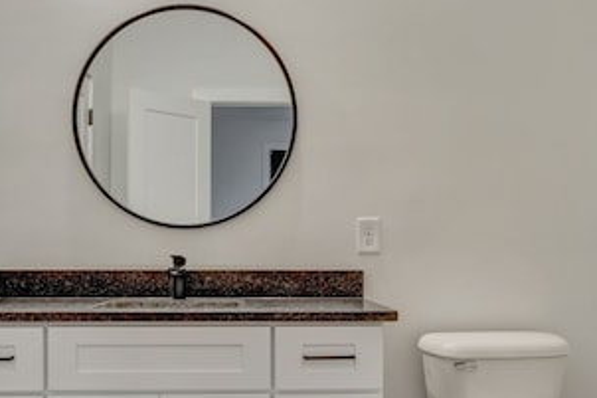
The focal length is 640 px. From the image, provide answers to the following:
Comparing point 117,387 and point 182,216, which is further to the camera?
point 182,216

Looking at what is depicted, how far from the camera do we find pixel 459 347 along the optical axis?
1938mm

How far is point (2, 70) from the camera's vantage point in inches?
87.7

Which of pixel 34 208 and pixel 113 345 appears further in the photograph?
pixel 34 208

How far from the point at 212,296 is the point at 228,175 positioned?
419 millimetres

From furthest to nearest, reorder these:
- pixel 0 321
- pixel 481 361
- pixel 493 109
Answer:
pixel 493 109, pixel 481 361, pixel 0 321

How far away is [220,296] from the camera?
2155 mm

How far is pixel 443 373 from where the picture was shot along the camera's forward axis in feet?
6.49

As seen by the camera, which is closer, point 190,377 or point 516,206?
point 190,377

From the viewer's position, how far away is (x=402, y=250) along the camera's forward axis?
2226 mm

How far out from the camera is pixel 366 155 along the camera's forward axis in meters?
2.26

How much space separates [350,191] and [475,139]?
470 millimetres

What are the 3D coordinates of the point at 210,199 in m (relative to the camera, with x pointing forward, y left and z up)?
(2.22, 0.31, -0.01)

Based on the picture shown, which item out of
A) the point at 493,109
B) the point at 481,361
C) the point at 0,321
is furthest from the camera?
the point at 493,109

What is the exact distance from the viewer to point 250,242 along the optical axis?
2.22m

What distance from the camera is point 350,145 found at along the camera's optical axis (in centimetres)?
226

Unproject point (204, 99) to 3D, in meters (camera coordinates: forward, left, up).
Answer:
(2.26, 0.33, 0.33)

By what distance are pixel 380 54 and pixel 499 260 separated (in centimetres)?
82

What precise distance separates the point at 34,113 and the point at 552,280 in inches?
74.3

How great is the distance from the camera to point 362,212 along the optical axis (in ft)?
7.35

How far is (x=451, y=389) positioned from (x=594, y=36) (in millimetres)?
1335

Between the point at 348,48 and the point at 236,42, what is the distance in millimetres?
390

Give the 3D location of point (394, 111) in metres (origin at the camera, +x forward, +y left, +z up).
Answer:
(2.28, -0.33, 0.29)
